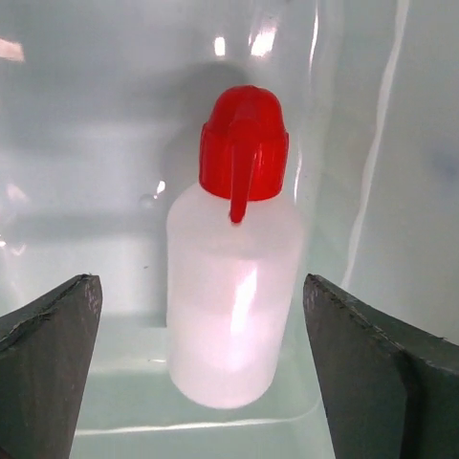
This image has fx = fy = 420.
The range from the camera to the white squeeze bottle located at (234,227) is 17cm.
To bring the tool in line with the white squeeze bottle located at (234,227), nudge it right.
